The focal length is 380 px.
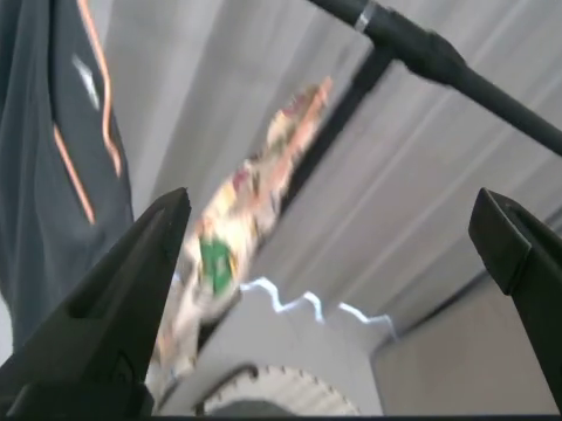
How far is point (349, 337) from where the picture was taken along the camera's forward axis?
1.557 metres

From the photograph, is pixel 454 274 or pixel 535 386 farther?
pixel 454 274

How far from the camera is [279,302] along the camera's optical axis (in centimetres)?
149.9

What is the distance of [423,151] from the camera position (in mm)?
1087

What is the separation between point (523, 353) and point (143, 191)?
1.222 meters

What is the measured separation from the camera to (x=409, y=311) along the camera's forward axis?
1663 mm

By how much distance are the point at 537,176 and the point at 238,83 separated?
970 millimetres

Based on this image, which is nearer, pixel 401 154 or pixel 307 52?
pixel 307 52

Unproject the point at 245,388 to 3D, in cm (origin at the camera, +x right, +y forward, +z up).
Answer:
(-7.5, 80.9, -38.4)

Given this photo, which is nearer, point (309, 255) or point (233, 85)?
point (233, 85)

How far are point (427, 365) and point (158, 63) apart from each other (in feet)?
4.240

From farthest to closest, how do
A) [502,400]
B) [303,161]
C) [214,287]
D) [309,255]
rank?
[309,255]
[502,400]
[303,161]
[214,287]

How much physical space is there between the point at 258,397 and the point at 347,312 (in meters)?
0.845

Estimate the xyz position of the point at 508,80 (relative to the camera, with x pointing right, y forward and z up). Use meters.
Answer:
(0.610, 0.962, 0.350)

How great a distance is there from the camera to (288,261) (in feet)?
4.596

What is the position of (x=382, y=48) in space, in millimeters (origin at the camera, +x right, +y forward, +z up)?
(80, 289, 127)

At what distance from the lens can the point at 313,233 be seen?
1.300m

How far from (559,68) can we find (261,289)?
3.893 feet

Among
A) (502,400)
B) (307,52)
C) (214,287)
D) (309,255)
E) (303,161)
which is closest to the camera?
(214,287)

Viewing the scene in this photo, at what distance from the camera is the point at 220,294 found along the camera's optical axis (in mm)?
260

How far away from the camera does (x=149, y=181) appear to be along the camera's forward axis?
43.53 inches

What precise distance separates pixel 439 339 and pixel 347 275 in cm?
40.6

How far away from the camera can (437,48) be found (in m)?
0.294
